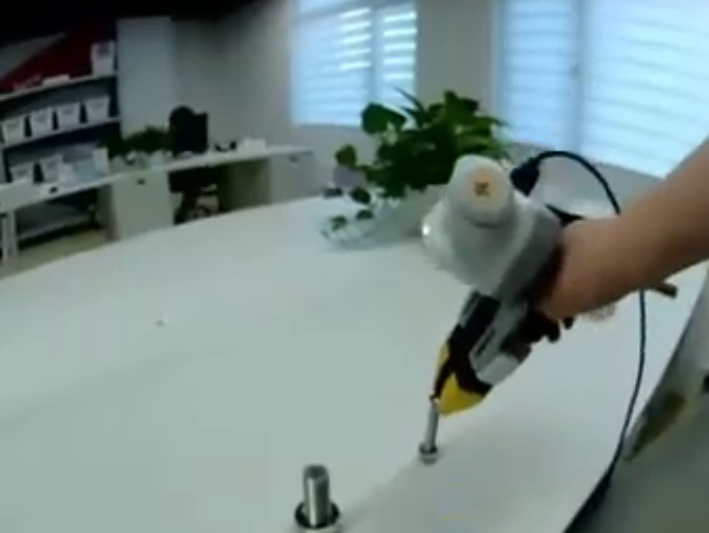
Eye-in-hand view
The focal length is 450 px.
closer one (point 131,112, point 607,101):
Point 607,101.
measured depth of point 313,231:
1.12 metres.
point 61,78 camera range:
3.97 metres.
